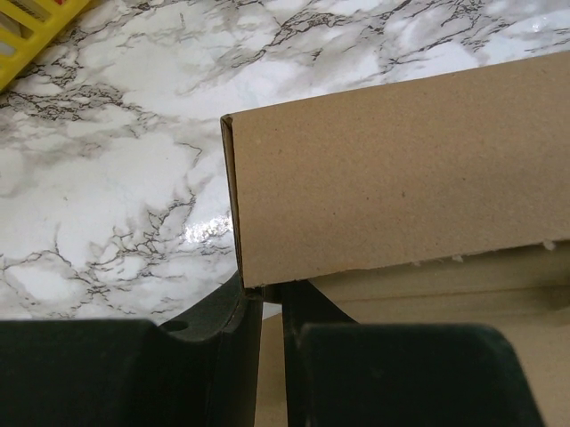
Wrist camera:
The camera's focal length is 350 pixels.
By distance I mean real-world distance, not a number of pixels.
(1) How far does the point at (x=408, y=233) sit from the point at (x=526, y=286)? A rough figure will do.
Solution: about 0.12 m
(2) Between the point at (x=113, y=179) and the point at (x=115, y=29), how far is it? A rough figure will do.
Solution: about 0.09 m
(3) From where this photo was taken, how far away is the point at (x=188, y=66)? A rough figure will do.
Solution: about 0.20 m
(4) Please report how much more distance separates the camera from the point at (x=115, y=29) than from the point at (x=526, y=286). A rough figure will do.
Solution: about 0.04 m
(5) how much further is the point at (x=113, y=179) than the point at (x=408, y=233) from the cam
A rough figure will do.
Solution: about 0.12 m
